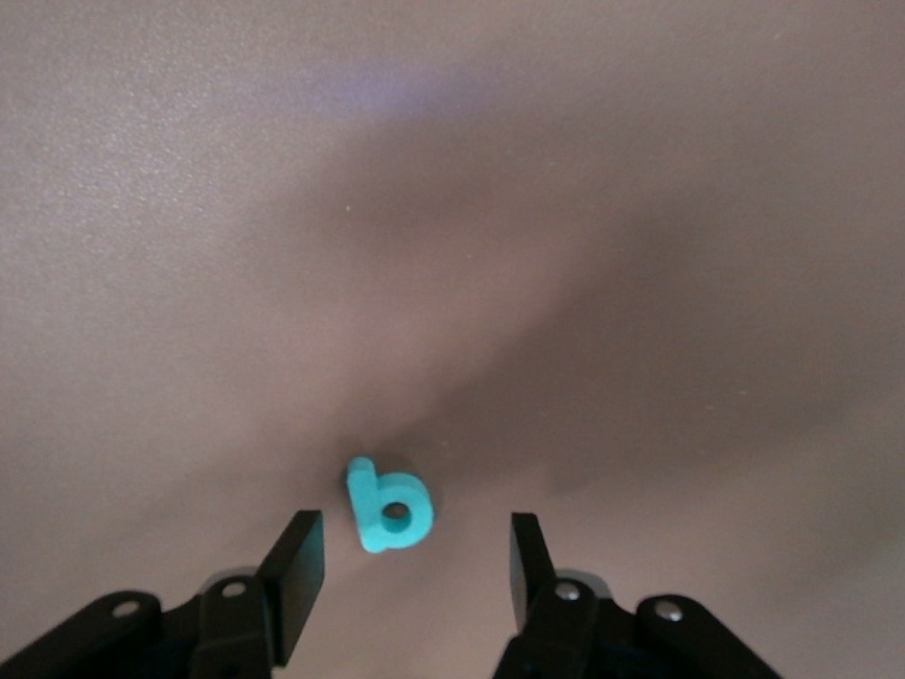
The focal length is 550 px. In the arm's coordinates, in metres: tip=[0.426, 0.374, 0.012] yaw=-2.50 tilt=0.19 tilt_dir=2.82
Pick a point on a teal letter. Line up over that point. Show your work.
Teal letter: pixel (372, 494)
Where the gripper would land: (417, 513)
Gap right in the picture ≈ -0.013 m
Gap up in the picture ≈ 0.009 m
Picture right, in the arm's axes = (cos(yaw), sin(yaw)) = (cos(-2.50), sin(-2.50)) = (-0.801, -0.598)
Picture up, in the arm's axes = (-sin(yaw), cos(yaw)) = (0.598, -0.801)
Move = gap right × picture right + gap up × picture up = -0.013 × (-0.801, -0.598) + 0.009 × (0.598, -0.801) = (0.016, 0.001) m
Target = tip + move = (0.426, 0.374) + (0.016, 0.001) = (0.442, 0.375) m
Distance to move = √(0.016² + 0.001²) = 0.016 m
Lined up before moving (within 0.02 m)? 0.016 < 0.02, so yes
